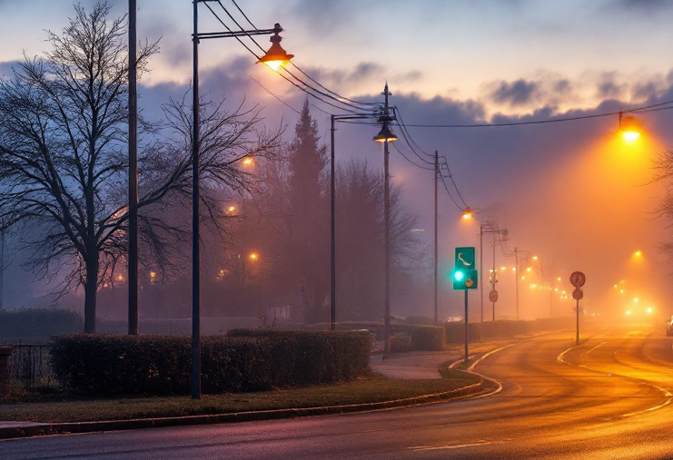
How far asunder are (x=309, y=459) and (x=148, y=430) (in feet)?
16.5

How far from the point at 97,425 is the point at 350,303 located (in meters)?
61.9

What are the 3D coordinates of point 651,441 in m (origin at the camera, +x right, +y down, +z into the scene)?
(4.71, 3.17, 14.97)

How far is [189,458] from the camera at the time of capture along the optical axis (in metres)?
12.4

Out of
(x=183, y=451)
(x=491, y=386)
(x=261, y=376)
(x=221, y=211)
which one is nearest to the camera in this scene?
(x=183, y=451)

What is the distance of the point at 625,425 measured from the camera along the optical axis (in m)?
17.4

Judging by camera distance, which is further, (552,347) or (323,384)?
(552,347)

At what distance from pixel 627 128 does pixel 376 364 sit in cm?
1653

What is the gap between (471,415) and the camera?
64.0 ft

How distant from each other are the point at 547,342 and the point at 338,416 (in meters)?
50.4

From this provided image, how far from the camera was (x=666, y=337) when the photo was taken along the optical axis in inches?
3186

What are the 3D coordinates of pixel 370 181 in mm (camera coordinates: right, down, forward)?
(2500, -3607, 74010)

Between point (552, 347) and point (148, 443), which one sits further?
point (552, 347)

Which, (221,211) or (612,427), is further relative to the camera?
(221,211)

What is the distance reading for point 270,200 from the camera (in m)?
76.3

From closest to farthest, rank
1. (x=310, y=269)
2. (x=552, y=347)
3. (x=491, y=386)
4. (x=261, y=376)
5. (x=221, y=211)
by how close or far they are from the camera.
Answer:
1. (x=261, y=376)
2. (x=491, y=386)
3. (x=221, y=211)
4. (x=552, y=347)
5. (x=310, y=269)

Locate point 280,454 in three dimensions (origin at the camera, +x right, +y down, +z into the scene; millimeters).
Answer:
(-747, 2967, 13038)

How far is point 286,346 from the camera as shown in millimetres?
26003

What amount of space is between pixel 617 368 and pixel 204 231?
119ft

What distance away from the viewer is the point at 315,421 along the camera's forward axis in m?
18.5

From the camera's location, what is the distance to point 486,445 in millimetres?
14184

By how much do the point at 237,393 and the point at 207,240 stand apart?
4614cm

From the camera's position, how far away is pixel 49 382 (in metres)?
22.0
